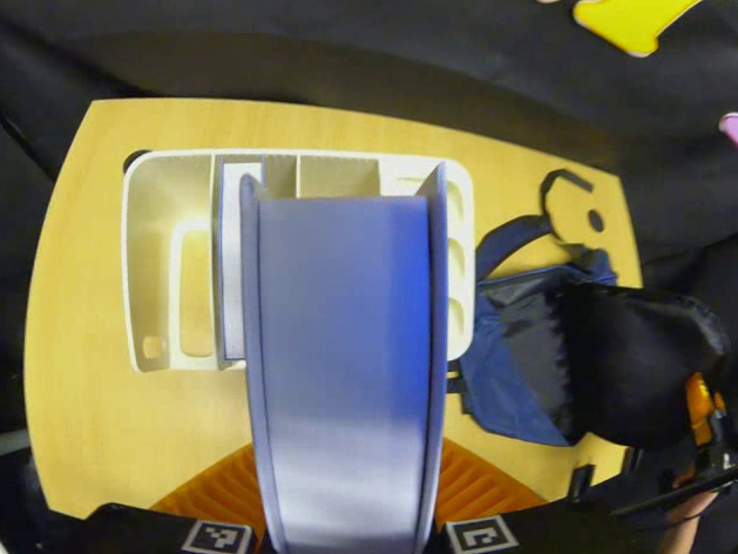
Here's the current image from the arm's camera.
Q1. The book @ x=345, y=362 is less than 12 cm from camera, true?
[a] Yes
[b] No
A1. a

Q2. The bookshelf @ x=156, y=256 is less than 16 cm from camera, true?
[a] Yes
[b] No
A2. b

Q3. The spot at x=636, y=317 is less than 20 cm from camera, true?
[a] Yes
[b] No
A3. b

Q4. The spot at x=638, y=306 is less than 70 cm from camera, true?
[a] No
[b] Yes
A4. b

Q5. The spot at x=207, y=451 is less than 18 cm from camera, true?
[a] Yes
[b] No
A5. b

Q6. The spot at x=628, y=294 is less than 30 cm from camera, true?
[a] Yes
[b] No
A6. b

